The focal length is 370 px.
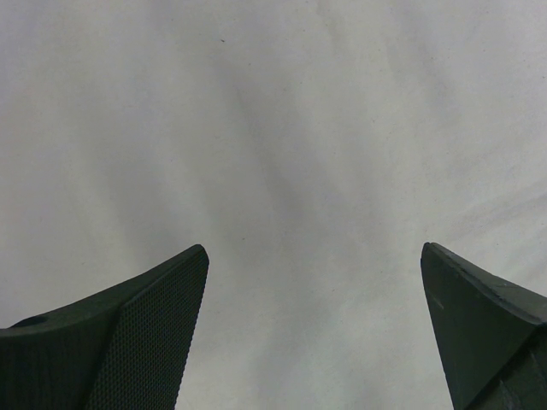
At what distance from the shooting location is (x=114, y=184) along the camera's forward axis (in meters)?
0.244

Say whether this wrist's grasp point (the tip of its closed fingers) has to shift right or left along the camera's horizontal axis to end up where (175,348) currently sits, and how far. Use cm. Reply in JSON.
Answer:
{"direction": "left", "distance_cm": 4.7}

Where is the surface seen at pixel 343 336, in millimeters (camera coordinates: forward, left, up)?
(235, -45, -85)

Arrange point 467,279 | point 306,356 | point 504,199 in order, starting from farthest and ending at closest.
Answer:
point 306,356 > point 504,199 > point 467,279

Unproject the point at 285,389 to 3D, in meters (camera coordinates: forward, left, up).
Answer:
(0.244, -0.009, -0.122)

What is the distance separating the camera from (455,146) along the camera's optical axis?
21.4 centimetres

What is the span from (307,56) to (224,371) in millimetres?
208

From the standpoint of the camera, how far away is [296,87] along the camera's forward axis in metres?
0.223

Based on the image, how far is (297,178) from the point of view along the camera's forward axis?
0.229 metres

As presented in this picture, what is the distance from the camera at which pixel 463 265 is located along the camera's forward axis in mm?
110

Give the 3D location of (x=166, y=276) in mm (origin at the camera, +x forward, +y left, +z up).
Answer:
(112, 31, -21)

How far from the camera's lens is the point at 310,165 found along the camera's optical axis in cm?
22.7

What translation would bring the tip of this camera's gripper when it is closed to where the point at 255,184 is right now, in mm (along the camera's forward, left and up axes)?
(84, 27, 32)

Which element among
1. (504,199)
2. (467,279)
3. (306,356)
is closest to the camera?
(467,279)

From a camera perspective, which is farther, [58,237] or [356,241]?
[58,237]

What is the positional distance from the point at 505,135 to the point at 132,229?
24.0 centimetres

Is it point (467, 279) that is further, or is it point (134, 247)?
point (134, 247)

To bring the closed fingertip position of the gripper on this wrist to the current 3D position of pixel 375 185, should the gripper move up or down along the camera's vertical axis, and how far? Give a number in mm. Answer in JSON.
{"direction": "up", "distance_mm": 31}

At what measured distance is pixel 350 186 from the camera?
0.737ft

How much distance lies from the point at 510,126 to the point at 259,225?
16.6cm

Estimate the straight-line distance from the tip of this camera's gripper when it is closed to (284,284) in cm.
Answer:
9.4

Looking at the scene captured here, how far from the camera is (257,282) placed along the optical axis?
0.239m

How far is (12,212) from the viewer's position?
255mm

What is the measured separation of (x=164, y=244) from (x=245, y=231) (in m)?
0.053

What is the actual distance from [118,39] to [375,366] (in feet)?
0.855

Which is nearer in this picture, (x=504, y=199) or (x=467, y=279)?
(x=467, y=279)

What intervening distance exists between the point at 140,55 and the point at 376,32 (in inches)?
5.64
